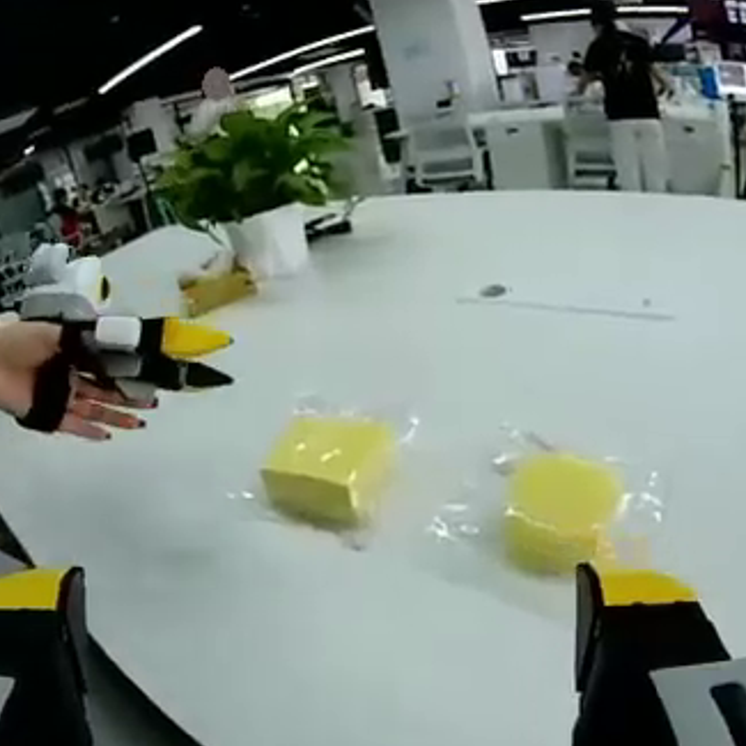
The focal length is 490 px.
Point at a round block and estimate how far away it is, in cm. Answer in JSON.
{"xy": [563, 508], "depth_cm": 26.5}
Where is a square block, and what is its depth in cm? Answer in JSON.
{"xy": [329, 469], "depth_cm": 35.4}
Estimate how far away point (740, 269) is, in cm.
50.2
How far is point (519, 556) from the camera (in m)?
0.285
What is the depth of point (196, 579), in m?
0.337
